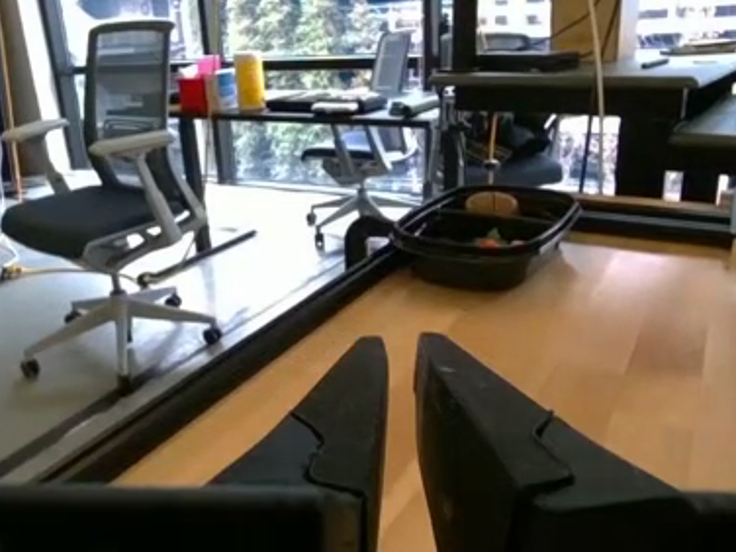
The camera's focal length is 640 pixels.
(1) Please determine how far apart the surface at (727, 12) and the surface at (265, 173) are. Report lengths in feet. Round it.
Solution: 7 ft
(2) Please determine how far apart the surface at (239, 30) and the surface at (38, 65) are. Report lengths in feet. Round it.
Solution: 4 ft
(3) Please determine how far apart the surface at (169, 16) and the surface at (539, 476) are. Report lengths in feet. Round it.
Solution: 13 ft
